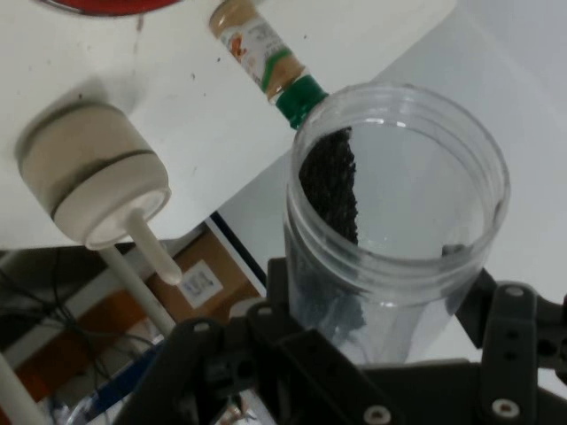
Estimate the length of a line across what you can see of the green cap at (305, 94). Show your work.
Real span ~ 3.1 cm
Edges: (285, 115), (317, 83)
Span in pixels = sqrt((317 - 285)**2 + (115 - 83)**2) = 45 px
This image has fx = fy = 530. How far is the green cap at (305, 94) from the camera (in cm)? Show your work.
Distance from the camera = focal length * real span / span in pixels = 530 * 3.1 / 45 = 36.5 cm
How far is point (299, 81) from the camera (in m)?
0.37
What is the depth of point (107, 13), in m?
0.21
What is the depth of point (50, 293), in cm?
136.6
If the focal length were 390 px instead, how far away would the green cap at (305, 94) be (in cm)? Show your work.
Distance from the camera = focal length * real span / span in pixels = 390 * 3.1 / 45 = 26.9 cm
